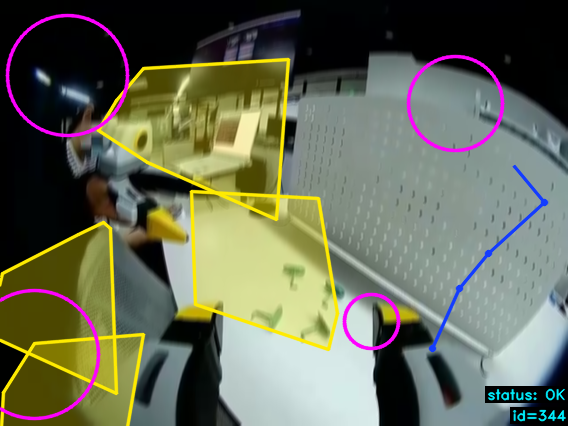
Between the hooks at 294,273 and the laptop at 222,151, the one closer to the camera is the hooks.
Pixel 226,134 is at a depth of 0.807 m.
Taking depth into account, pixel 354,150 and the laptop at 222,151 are 0.703 m apart.
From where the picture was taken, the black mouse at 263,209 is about 0.613 m away.
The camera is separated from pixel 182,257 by 0.364 m.
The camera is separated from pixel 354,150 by 0.358 m.
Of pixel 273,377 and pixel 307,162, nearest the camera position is pixel 273,377.
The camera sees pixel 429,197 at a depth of 0.258 m.
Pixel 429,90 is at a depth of 1.680 m.
